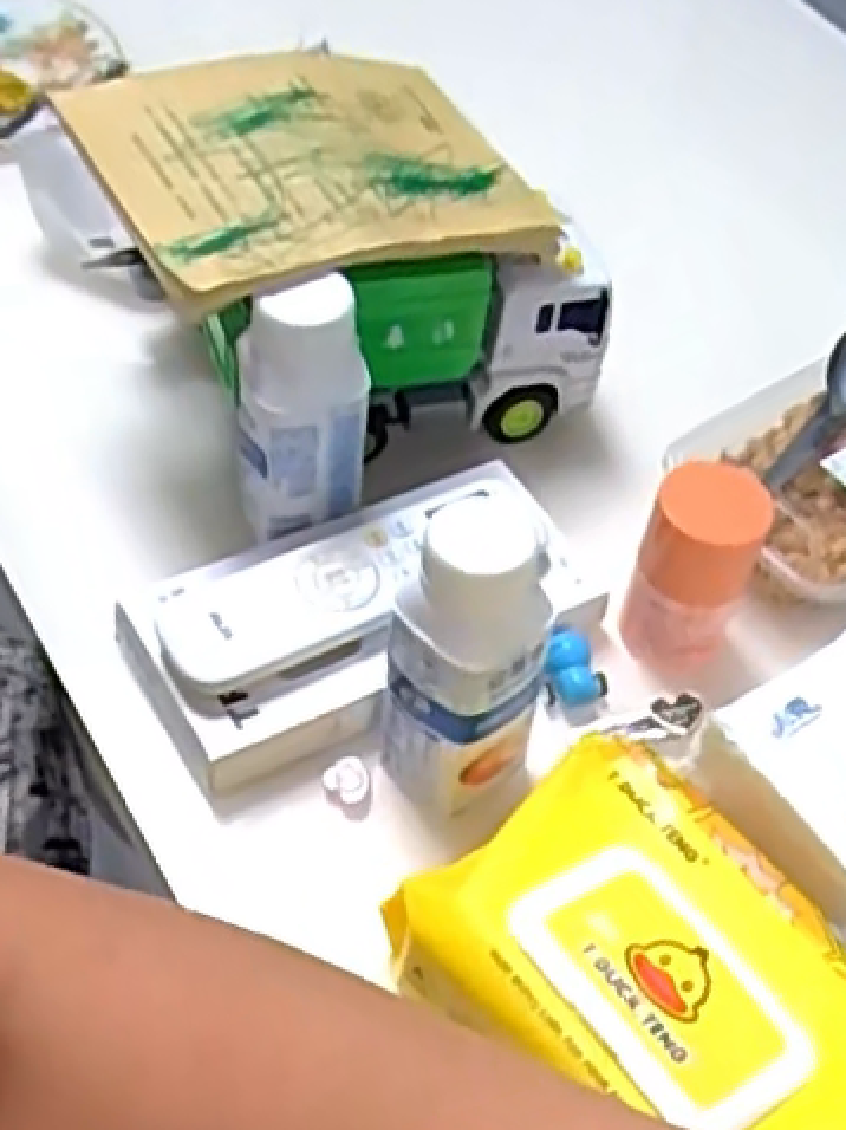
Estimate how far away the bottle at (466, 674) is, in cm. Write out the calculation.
Endpoints: (490, 493), (440, 816)
True size ≈ 12.0 cm
Size in pixels = √((490 − 440)² + (816 − 493)²) = 327 px
Focal length ≈ 1340 px
Distance from the camera = focal length × true size ÷ size in pixels = 1340 × 12.0 ÷ 327 = 49.2 cm
